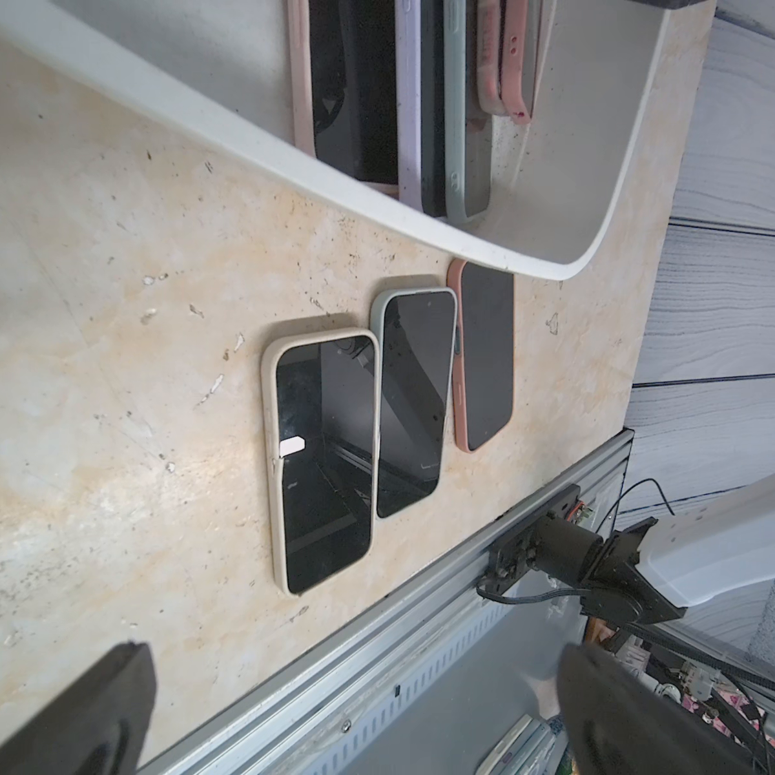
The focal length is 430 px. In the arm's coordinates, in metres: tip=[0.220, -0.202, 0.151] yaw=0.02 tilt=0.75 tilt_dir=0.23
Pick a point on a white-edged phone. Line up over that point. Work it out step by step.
White-edged phone: at (321, 369)
Where the gripper would land: (134, 453)
Error right in the picture ~ 0.096 m
Error up in the picture ~ 0.022 m
Picture right, in the arm's axes = (cos(yaw), sin(yaw)) = (cos(0.02), sin(0.02)) = (1.000, 0.020)
Picture up, in the arm's axes = (-sin(yaw), cos(yaw)) = (-0.020, 1.000)
Move = error right * picture right + error up * picture up = 0.096 * (1.000, 0.020) + 0.022 * (-0.020, 1.000) = (0.096, 0.024) m
Goal = tip + move = (0.220, -0.202) + (0.096, 0.024) = (0.316, -0.178) m
Distance to move = sqrt(0.096**2 + 0.024**2) = 0.099 m
Already lined up (within 0.02 m)? 0.099 >= 0.02, so no
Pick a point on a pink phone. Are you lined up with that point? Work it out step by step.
Pink phone: at (484, 46)
Where the gripper would land: (134, 453)
Error right in the picture ~ 0.181 m
Error up in the picture ~ 0.171 m
Picture right, in the arm's axes = (cos(yaw), sin(yaw)) = (cos(0.02), sin(0.02)) = (1.000, 0.020)
Picture up, in the arm's axes = (-sin(yaw), cos(yaw)) = (-0.020, 1.000)
Move = error right * picture right + error up * picture up = 0.181 * (1.000, 0.020) + 0.171 * (-0.020, 1.000) = (0.178, 0.175) m
Goal = tip + move = (0.220, -0.202) + (0.178, 0.175) = (0.398, -0.027) m
Distance to move = sqrt(0.178**2 + 0.175**2) = 0.250 m
Lined up (within 0.02 m)? 0.250 >= 0.02, so no
